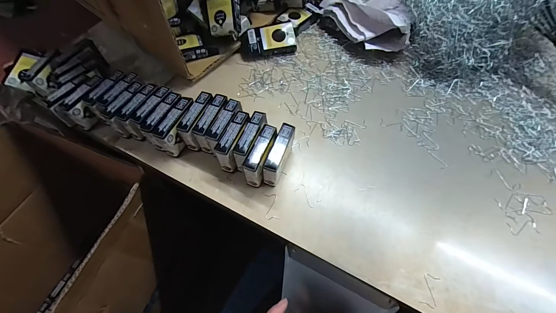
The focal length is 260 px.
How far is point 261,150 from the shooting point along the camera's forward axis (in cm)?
34.1

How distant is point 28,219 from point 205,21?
0.660m

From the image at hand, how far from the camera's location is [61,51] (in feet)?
1.473

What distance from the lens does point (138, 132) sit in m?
0.400

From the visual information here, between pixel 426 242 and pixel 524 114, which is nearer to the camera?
pixel 426 242

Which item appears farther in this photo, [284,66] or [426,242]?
[284,66]

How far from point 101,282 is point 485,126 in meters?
0.656

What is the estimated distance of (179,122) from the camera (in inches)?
14.42

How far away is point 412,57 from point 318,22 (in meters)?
0.200

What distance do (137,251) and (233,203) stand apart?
0.256 m

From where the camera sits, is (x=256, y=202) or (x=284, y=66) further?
(x=284, y=66)

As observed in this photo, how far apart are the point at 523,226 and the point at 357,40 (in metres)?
0.375

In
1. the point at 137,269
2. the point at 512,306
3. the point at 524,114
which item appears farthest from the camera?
the point at 137,269

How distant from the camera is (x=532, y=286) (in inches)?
12.26

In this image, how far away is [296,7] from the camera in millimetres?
548

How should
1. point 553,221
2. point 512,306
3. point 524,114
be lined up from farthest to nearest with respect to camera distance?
point 524,114 > point 553,221 > point 512,306

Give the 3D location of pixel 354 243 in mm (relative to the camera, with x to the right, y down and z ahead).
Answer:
(98, 111, 337)

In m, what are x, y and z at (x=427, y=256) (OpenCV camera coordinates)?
(0.185, 0.124, 0.326)

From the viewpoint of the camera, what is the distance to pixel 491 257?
32.7 centimetres

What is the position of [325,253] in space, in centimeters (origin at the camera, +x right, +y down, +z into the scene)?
(6.0, 12.2, 33.2)

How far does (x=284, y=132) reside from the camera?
14.17 inches

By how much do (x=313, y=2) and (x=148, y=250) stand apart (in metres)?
0.608

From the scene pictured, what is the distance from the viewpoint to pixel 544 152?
0.392 meters
